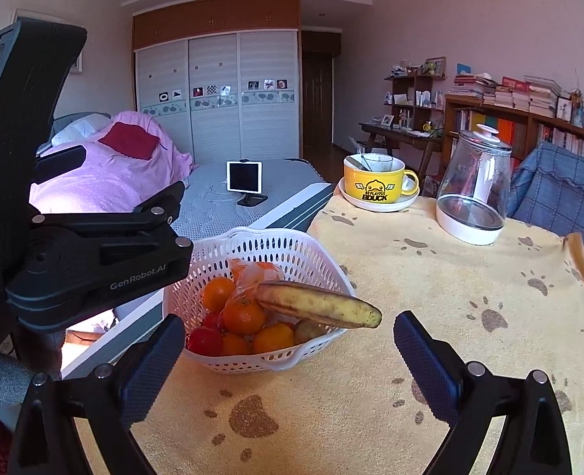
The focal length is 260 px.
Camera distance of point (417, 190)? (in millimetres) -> 509
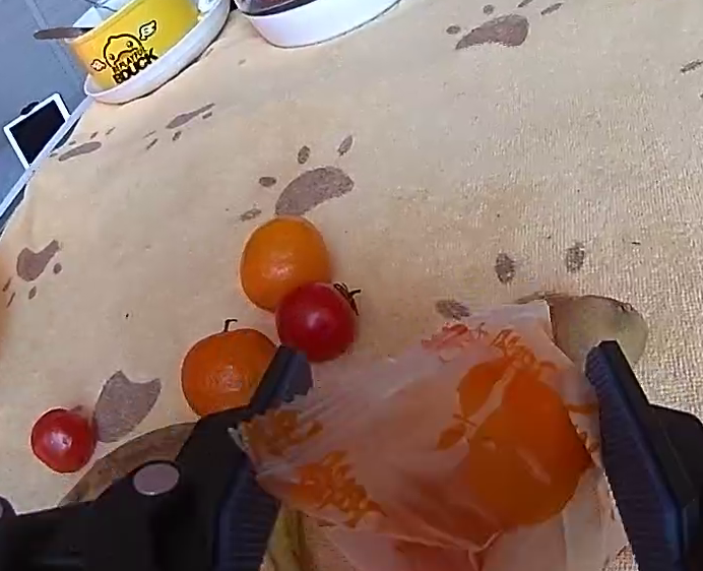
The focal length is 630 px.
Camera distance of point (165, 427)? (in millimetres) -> 251
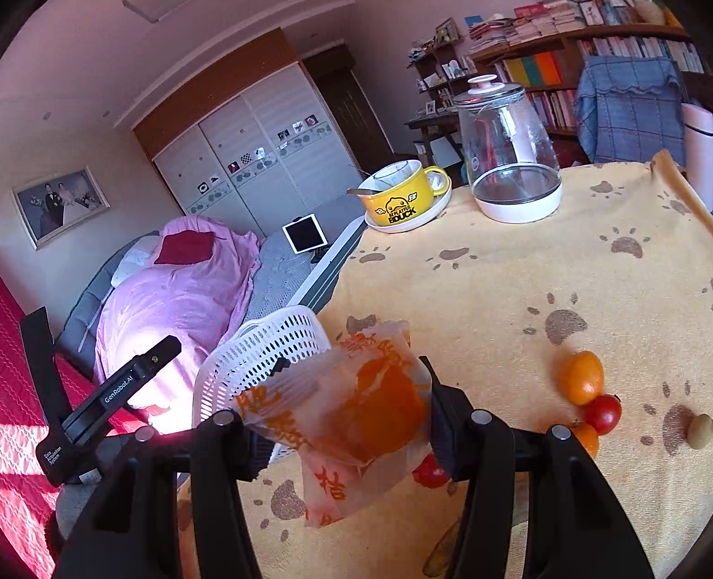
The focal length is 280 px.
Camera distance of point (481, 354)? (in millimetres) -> 238
